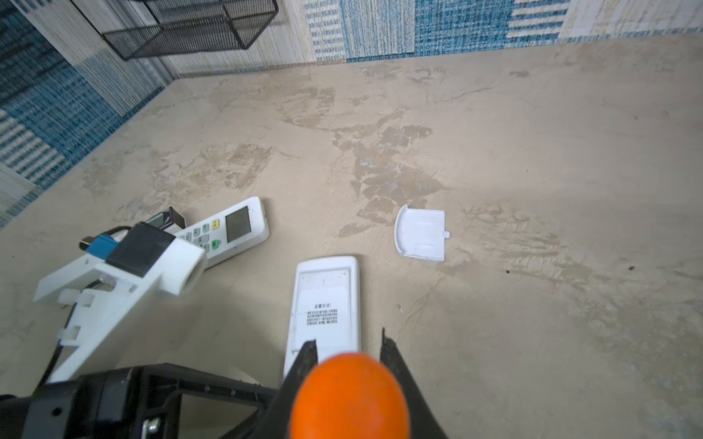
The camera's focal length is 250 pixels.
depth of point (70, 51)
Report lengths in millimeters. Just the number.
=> 501
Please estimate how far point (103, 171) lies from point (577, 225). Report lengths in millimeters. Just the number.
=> 658
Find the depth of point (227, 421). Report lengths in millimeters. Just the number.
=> 179
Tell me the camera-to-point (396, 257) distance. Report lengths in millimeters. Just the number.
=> 221
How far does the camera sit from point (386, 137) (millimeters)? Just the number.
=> 313
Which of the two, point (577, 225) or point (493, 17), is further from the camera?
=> point (493, 17)
